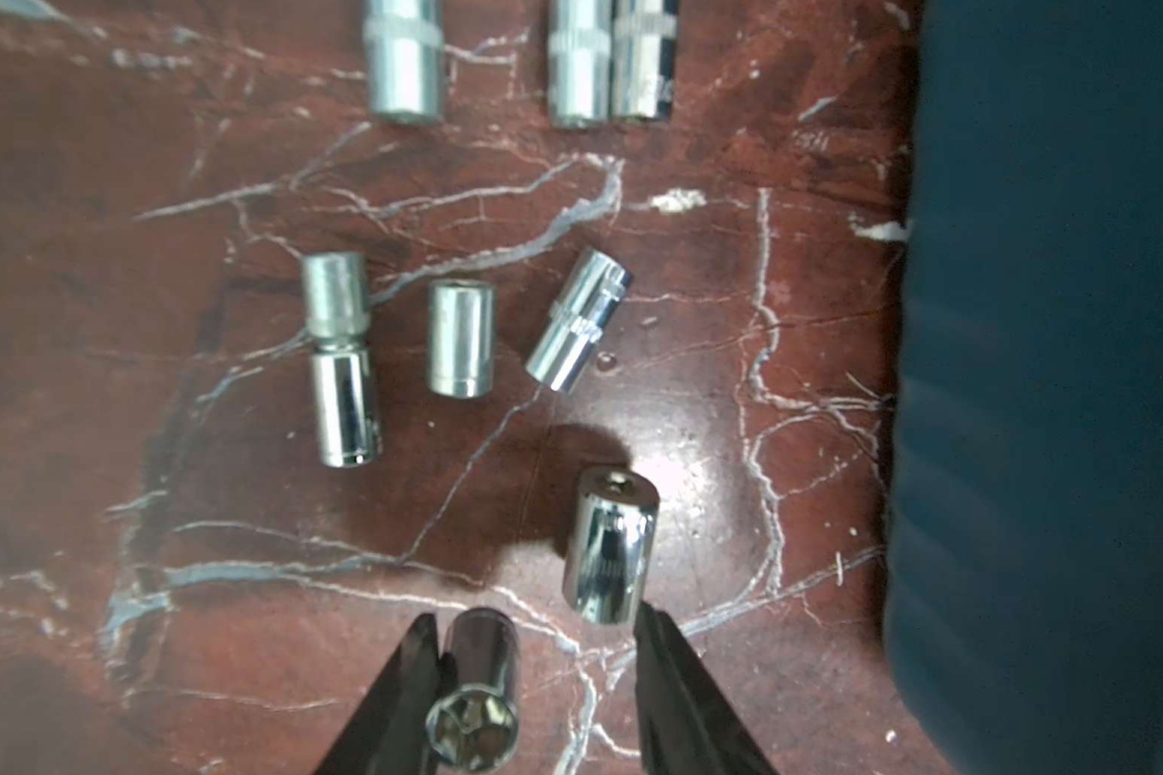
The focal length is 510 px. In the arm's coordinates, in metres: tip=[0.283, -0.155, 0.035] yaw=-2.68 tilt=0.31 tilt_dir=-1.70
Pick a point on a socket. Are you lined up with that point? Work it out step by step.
Socket: pixel (475, 693)
Spot straight below the gripper: (524, 561)
Gap right in the image: about -0.013 m
Gap up in the image: about -0.002 m
Image right, in the arm's axes = (cos(yaw), sin(yaw)) = (cos(-2.68), sin(-2.68)) = (-0.895, -0.445)
Image up, in the arm's axes = (-sin(yaw), cos(yaw)) = (0.445, -0.895)
Move = gap right * image right + gap up * image up = -0.013 * (-0.895, -0.445) + (-0.002) * (0.445, -0.895) = (0.011, 0.008) m
Goal = tip + move = (0.283, -0.155) + (0.011, 0.008) = (0.294, -0.147) m
Length of the move = sqrt(0.011^2 + 0.008^2) = 0.014 m
Lined up (within 0.02 m)? 0.014 < 0.02, so yes
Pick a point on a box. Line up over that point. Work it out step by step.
Box: pixel (1070, 369)
Spot straight below the gripper: (524, 561)
Gap right in the image: about 0.071 m
Gap up in the image: about 0.052 m
Image right, in the arm's axes = (cos(yaw), sin(yaw)) = (cos(-2.68), sin(-2.68)) = (-0.895, -0.445)
Image up, in the arm's axes = (-sin(yaw), cos(yaw)) = (0.445, -0.895)
Move = gap right * image right + gap up * image up = 0.071 * (-0.895, -0.445) + 0.052 * (0.445, -0.895) = (-0.040, -0.078) m
Goal = tip + move = (0.283, -0.155) + (-0.040, -0.078) = (0.243, -0.233) m
Length of the move = sqrt((-0.040)^2 + (-0.078)^2) = 0.088 m
Lined up before moving (within 0.02 m)? 0.088 >= 0.02, so no
